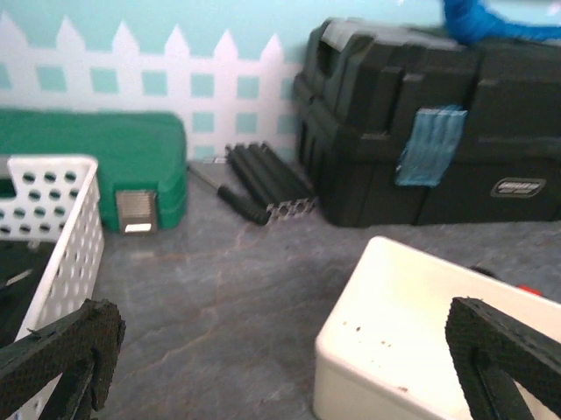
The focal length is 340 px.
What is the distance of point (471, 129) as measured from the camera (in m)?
0.31

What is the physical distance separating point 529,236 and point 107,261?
45.5 cm

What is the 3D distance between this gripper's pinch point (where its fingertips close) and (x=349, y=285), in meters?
0.11

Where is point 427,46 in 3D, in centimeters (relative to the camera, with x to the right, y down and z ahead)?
(12.1, -14.3, 29.0)

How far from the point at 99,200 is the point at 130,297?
0.317 feet

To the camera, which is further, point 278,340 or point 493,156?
point 493,156

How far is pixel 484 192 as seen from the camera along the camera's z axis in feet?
1.22

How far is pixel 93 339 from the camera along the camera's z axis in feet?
0.27

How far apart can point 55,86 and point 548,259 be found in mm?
612

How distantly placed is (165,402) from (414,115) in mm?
284

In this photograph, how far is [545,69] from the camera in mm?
309

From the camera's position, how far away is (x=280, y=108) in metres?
0.49

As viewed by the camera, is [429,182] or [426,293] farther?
[429,182]

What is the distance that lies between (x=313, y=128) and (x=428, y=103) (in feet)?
0.41

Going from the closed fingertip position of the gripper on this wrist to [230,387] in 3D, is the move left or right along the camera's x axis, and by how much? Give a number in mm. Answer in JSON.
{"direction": "left", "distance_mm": 37}

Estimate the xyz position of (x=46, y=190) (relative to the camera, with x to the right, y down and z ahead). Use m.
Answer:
(-0.201, -0.020, 0.283)

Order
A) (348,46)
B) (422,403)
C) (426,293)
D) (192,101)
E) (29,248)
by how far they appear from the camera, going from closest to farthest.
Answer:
(422,403)
(426,293)
(29,248)
(348,46)
(192,101)

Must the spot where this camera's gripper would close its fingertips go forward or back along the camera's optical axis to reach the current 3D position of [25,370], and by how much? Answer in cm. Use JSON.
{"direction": "back", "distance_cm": 3.3}

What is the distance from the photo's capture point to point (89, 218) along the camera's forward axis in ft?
0.87

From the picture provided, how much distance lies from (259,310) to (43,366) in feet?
0.70

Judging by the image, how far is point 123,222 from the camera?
1.040 ft

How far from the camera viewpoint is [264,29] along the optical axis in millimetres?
431

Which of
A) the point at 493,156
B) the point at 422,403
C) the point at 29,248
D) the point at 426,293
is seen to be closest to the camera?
the point at 422,403

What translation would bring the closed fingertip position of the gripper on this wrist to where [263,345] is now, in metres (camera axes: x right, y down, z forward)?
(-0.017, 0.061, 0.150)

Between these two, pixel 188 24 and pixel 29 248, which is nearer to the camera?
pixel 29 248

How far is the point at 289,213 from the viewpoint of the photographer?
0.38 m

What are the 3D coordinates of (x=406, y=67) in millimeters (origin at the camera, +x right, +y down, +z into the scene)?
(98, -120, 278)
